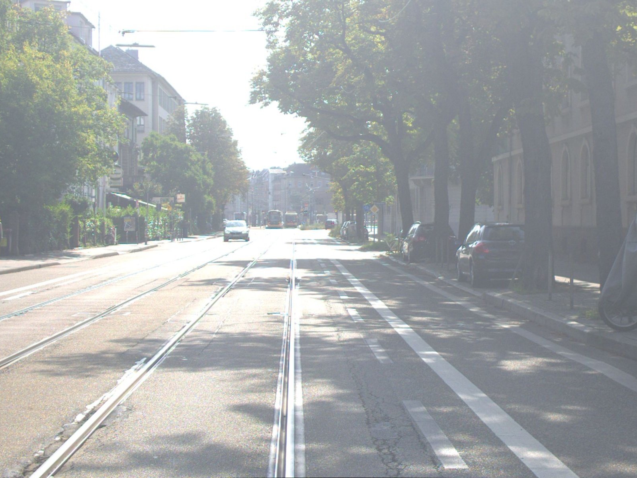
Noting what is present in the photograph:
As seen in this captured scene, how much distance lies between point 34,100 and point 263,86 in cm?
959

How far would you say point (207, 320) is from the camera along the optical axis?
2053 centimetres

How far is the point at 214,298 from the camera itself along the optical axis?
2547 cm

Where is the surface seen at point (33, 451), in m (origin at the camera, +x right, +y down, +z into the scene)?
(-1.87, 1.38, 8.96)

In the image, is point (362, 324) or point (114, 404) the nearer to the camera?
point (114, 404)

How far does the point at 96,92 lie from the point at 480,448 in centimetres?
5363

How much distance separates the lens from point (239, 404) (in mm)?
11145

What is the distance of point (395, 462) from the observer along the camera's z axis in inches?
339

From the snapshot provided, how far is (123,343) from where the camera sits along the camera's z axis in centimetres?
1651

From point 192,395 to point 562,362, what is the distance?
5010mm

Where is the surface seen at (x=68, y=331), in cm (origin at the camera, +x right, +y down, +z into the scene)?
(-336, 124, 1840)

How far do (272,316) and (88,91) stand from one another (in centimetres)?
4177

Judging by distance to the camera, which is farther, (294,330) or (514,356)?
(294,330)

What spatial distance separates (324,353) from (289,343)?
4.03 feet

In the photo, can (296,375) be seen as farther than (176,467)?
Yes

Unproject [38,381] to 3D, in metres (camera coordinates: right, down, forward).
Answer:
(-2.62, 1.32, 12.81)

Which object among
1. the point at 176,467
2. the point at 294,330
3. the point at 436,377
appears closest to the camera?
the point at 176,467

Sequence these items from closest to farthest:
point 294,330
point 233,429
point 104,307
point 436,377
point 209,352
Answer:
point 233,429 < point 436,377 < point 209,352 < point 294,330 < point 104,307

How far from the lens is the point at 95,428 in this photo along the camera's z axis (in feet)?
32.7

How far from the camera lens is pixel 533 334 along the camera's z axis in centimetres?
1892

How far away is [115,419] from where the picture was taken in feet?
33.8

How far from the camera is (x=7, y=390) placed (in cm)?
1210

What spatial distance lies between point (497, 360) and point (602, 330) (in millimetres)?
3306
